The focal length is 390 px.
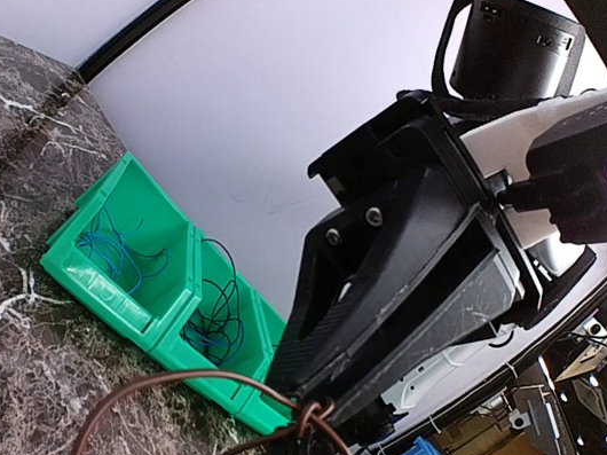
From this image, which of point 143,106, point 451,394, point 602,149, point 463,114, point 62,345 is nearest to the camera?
point 602,149

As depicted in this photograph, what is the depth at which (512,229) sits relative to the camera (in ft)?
0.45

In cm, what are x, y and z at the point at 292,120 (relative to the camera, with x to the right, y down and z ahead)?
(-1.9, -19.3, 69.5)

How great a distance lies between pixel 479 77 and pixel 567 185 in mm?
97

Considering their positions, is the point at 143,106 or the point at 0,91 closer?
the point at 0,91

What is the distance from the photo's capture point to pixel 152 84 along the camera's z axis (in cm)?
68.9

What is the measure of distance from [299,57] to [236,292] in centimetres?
44.6

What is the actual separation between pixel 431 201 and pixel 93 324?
11.88 inches

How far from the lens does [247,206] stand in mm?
713

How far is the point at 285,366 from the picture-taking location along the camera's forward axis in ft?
0.34

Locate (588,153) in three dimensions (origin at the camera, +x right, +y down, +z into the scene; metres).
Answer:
(0.074, -0.019, 0.083)

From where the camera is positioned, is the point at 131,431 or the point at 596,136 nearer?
the point at 596,136

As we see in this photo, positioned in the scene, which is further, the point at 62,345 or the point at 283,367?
the point at 62,345

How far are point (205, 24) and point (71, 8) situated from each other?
263 millimetres

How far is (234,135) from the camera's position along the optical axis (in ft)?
2.29

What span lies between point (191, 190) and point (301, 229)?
0.22 metres

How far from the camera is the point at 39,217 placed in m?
0.31

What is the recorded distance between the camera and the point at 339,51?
67.9cm

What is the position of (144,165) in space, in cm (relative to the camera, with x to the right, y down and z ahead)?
(-30.3, -11.9, 70.5)

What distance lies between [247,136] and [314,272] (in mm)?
597

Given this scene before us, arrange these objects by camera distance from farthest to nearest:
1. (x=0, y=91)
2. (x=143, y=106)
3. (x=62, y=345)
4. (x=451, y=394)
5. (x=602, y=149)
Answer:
(x=451, y=394) → (x=143, y=106) → (x=0, y=91) → (x=62, y=345) → (x=602, y=149)

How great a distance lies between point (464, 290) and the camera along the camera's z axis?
113 mm

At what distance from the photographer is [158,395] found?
12.51 inches
